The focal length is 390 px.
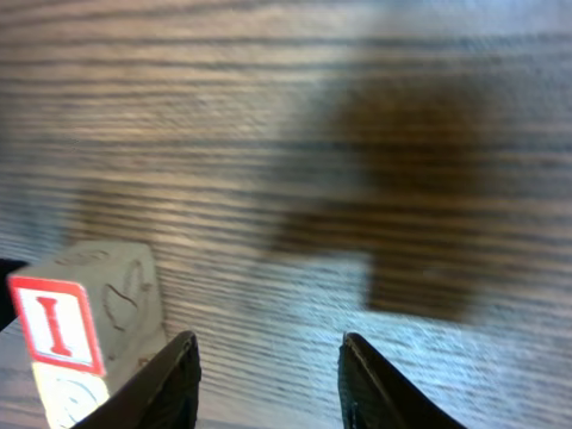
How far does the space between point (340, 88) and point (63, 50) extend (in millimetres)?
89

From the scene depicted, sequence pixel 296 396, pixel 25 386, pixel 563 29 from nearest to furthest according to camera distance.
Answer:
pixel 563 29 → pixel 296 396 → pixel 25 386

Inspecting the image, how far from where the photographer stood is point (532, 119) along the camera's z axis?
0.085 metres

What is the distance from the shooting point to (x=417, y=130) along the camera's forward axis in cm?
9.3

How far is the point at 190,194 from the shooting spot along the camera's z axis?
4.63 inches

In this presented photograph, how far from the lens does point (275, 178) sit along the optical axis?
10.7cm

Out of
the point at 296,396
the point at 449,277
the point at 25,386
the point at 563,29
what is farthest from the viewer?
the point at 25,386

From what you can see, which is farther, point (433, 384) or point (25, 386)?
point (25, 386)

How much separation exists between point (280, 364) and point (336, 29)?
99 mm

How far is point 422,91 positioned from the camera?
0.090 m

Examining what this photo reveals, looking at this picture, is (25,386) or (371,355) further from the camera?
(25,386)

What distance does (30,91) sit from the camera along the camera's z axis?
4.96 inches

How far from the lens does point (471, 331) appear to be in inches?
4.03

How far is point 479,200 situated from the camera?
0.093m

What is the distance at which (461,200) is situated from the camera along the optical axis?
0.308 ft

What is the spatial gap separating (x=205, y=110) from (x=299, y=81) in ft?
0.093

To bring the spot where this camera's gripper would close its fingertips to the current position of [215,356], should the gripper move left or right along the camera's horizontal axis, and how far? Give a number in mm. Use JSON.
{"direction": "left", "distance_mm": 20}

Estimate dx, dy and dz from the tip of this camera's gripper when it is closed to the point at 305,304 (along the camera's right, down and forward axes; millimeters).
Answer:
(11, -8, 21)

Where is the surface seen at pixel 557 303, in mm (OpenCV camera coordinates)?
(64, 21, 94)

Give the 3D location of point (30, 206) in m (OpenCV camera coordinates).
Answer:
(-0.097, -0.003, 0.142)

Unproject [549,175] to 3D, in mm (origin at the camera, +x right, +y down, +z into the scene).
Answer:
(58, -8, 87)

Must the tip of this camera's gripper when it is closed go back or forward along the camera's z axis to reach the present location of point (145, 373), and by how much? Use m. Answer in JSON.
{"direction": "back", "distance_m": 0.025}

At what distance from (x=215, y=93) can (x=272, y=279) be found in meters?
0.056

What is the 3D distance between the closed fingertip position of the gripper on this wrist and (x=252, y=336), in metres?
0.031

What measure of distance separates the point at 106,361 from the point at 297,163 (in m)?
0.079

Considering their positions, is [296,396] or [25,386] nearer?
[296,396]
